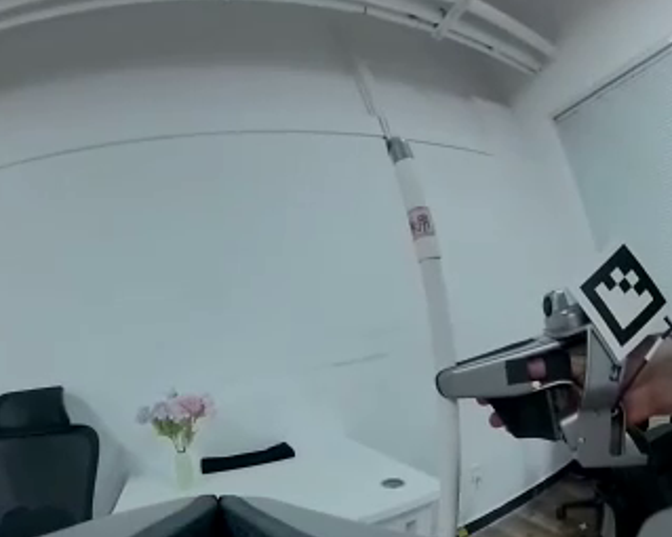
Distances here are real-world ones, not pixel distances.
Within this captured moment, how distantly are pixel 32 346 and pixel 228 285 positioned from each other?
81.8cm

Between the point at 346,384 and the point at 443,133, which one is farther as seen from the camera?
the point at 443,133

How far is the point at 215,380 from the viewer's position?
1.075 metres

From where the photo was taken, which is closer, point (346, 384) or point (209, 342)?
point (209, 342)

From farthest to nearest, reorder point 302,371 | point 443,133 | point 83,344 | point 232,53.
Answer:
point 443,133
point 232,53
point 302,371
point 83,344

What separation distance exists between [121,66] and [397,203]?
1528mm

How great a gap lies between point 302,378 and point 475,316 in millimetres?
1004

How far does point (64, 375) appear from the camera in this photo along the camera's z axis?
81.7cm

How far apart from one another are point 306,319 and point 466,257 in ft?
3.220

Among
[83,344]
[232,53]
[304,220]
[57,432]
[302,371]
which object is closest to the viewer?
[57,432]

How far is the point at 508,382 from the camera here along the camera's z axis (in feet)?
0.774

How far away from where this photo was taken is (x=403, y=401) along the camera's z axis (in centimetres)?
141.4

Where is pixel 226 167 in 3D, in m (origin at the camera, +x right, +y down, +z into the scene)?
(-0.444, -0.453, 1.330)

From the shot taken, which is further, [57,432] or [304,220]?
[304,220]

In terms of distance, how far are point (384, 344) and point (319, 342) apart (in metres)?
0.314

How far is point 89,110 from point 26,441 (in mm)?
1468

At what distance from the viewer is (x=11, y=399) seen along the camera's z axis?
25.69 inches

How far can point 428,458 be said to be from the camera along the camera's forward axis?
141.4cm

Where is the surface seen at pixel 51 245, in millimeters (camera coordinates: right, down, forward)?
(-1066, -153, 920)

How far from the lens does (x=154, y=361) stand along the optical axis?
99.1 centimetres

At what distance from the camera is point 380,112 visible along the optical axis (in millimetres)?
1811

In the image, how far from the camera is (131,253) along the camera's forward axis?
3.466 feet

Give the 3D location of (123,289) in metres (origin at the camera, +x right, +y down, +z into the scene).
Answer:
(-0.778, 0.050, 1.006)
